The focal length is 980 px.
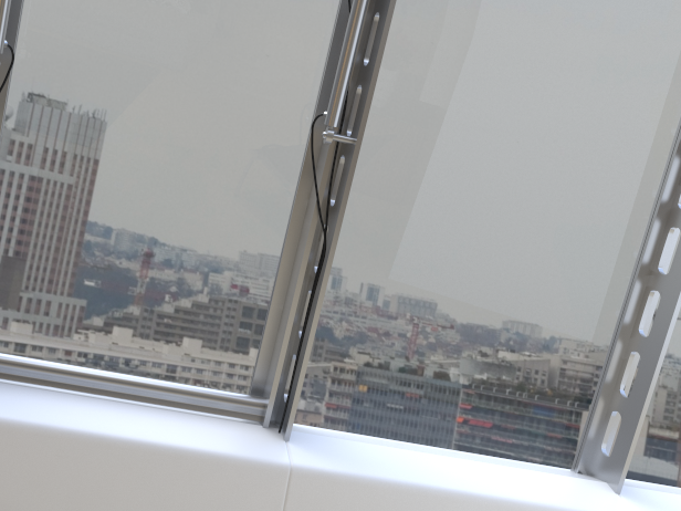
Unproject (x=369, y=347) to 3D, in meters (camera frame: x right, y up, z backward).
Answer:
(0.13, -0.42, -4.44)

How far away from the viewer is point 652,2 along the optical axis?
423cm

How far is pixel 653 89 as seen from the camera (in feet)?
14.3

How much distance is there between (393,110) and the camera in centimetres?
419

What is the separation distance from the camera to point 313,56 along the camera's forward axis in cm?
408

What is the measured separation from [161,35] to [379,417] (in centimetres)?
196

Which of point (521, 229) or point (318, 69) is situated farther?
point (521, 229)

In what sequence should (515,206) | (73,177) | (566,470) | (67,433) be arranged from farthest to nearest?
(566,470) → (515,206) → (73,177) → (67,433)

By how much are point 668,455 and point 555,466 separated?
56 cm

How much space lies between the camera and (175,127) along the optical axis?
4055 millimetres

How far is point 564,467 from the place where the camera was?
4.76m

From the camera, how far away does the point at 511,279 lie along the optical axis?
447 centimetres

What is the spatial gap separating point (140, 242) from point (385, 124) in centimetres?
116

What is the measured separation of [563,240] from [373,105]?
1.07 metres

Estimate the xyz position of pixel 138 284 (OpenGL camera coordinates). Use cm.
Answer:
(-87, -13, -419)

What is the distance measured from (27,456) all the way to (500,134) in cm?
237

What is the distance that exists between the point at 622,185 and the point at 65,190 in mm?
2440

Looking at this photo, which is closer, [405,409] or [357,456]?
[357,456]

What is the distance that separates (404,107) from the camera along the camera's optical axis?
13.8 feet

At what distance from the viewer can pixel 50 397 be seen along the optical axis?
3.97 m

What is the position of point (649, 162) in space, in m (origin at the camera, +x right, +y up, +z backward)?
(1.37, 0.42, -4.44)

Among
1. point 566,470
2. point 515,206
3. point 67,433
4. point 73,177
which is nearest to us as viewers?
point 67,433
